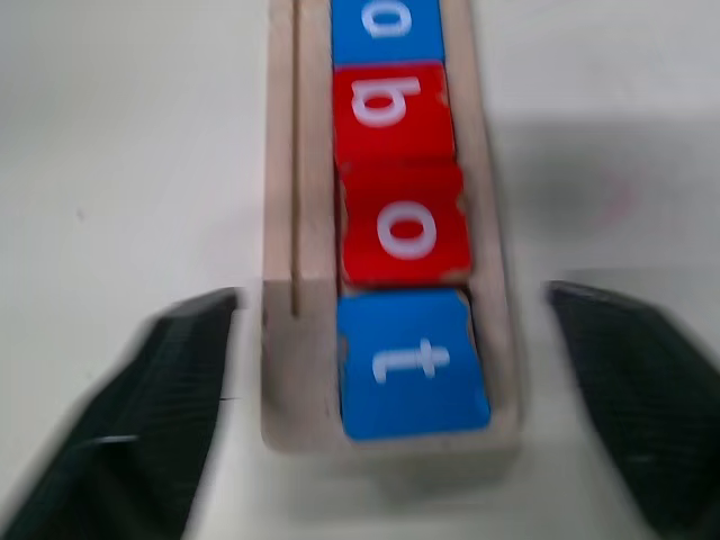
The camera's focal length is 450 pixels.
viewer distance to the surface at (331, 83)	0.12 m
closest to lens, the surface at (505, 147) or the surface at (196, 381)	the surface at (196, 381)
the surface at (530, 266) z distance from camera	0.11 m
